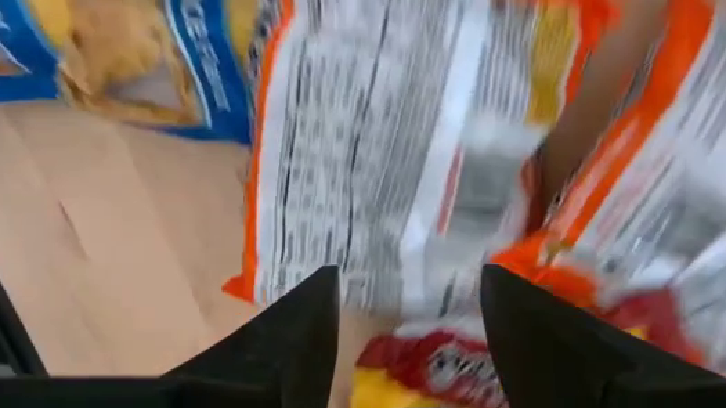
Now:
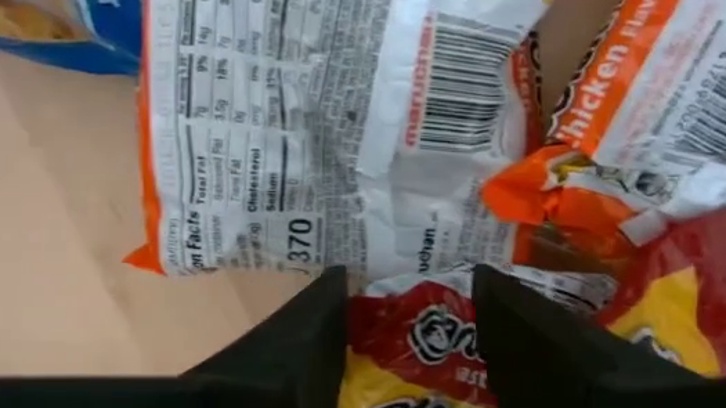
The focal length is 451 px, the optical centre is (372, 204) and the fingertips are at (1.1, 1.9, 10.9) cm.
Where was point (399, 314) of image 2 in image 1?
[420, 350]
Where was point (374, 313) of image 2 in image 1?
[402, 349]
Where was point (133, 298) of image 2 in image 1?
[215, 311]
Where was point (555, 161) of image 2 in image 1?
[546, 245]
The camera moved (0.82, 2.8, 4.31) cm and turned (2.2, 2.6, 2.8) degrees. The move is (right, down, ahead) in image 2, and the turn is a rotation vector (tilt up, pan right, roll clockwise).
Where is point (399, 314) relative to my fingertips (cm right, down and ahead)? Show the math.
Same point in image 1: (420, 350)
Lens distortion: small
With the camera's turn undone = (420, 350) rotated by (-2.2, -2.6, -2.8) degrees = (407, 367)
Disparity in y = 367 − 314 = 53 px
Pixels from centre = 367 − 204 = 163 px
Depth = (focal length × move down − pixels from centre × move ahead) / disparity = (451 × 2.8 − 163 × 4.31) / 53 = (1262.8 − 702.53) / 53 = 560.27 / 53 = 10.6 cm
Right of the camera = (x − centre x) × depth / focal length = (399 − 372) × 10.6 / 451 = 0.6 cm
Down from the camera = (y − centre y) × depth / focal length = (314 − 204) × 10.6 / 451 = 2.6 cm
Offset = (right, down, depth) − fingertips = (0.6, 2.6, 10.6) − (1.1, 1.9, 10.9) = (-0.5, 0.7, -0.3) cm
Between the fingers? yes
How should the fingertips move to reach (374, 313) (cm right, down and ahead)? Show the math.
Same point in image 1: (402, 349)
Lens distortion: small
With the camera's turn undone = (402, 349) rotated by (-2.2, -2.6, -2.8) degrees = (389, 367)
Disparity in y = 367 − 313 = 54 px
Pixels from centre = 367 − 204 = 163 px
Depth = (focal length × move down − pixels from centre × move ahead) / disparity = (451 × 2.8 − 163 × 4.31) / 54 = (1262.8 − 702.53) / 54 = 560.27 / 54 = 10.4 cm
Right of the camera = (x − centre x) × depth / focal length = (374 − 372) × 10.4 / 451 = 0.0 cm
Down from the camera = (y − centre y) × depth / focal length = (313 − 204) × 10.4 / 451 = 2.5 cm
Offset = (right, down, depth) − fingertips = (0.0, 2.5, 10.4) − (1.1, 1.9, 10.9) = (-1.1, 0.6, -0.5) cm
Between the fingers? yes
